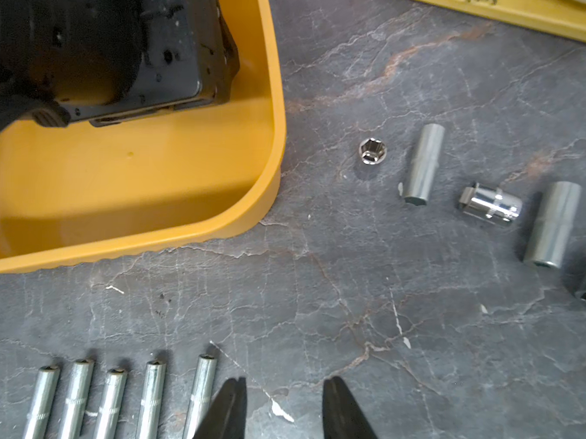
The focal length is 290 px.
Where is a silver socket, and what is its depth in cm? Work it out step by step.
Location: (561, 197)
Edges: (541, 266), (567, 181)
Span in pixels = sqrt((567 - 541)**2 + (266 - 181)**2) = 89 px
Physical span ~ 4.9 cm
Distance = focal length * physical span / span in pixels = 290 * 4.9 / 89 = 16.0 cm
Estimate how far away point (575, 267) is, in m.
0.171
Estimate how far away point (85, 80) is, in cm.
11.1
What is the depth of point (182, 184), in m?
0.211
